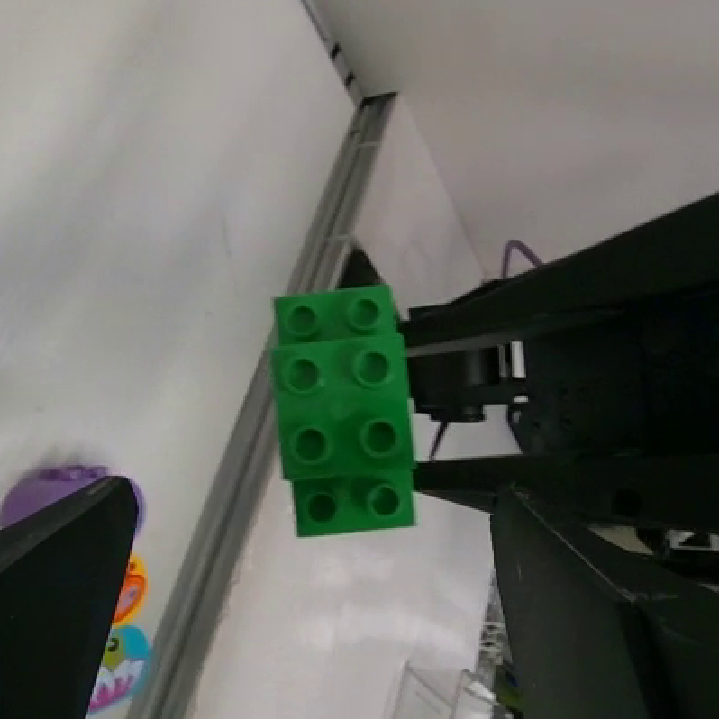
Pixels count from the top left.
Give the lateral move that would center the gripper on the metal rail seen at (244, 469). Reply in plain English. To be in line with the metal rail seen at (244, 469), the fingertips should slide 2 inches to the left.
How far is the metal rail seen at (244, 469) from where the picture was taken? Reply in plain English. The distance between the lens and the metal rail seen at (244, 469) is 19 inches.
